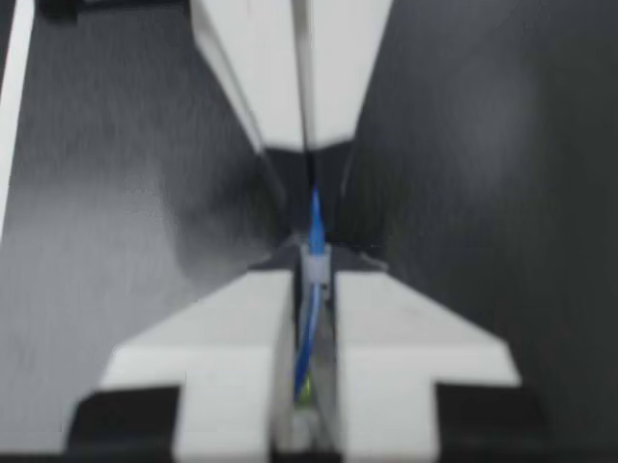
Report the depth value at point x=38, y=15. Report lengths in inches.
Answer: 12.3 inches.
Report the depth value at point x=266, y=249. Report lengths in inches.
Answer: 11.3 inches.
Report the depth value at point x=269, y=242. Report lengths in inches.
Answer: 11.4 inches.
